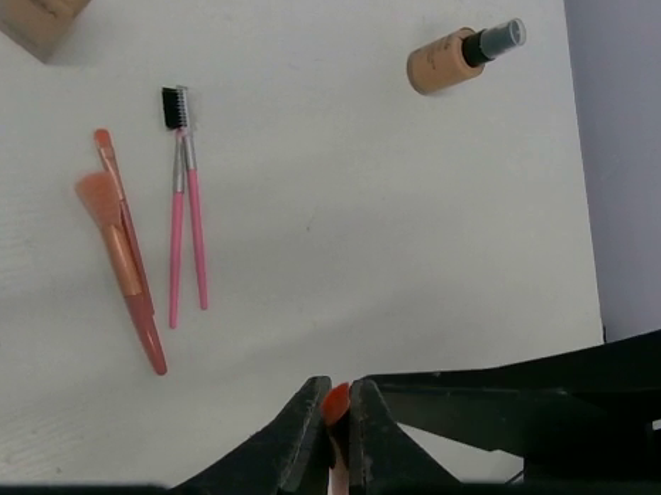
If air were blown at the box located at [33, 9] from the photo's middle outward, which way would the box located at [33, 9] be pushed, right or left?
left
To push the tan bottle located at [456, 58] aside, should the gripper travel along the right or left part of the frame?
right
